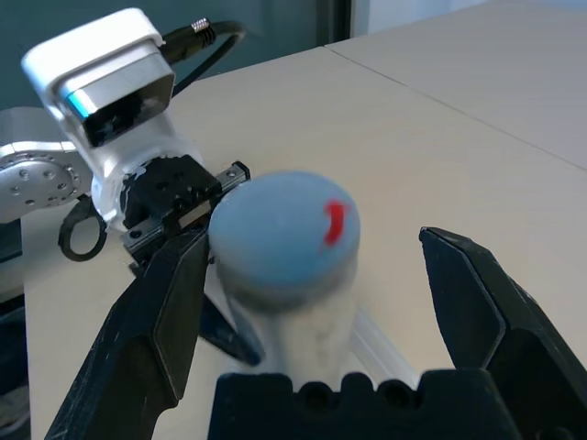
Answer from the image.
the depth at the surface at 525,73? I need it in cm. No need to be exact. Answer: 58 cm
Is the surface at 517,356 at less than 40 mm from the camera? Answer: Nope
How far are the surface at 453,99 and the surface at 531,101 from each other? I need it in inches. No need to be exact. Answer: 4 in
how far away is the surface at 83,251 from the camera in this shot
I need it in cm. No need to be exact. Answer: 37 cm
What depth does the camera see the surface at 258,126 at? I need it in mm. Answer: 528 mm
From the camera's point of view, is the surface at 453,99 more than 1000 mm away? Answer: Nope
